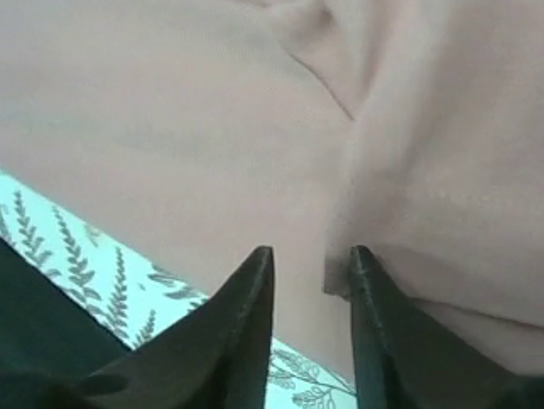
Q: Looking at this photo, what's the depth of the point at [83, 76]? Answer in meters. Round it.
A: ~0.25 m
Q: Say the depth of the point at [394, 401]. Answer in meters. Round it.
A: ~0.08 m
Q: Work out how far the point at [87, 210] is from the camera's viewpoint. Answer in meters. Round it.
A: ~0.27 m
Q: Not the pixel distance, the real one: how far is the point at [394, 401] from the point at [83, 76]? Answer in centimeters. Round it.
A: ~20 cm
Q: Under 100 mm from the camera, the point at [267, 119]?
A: no
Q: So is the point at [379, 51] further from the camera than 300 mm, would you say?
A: no
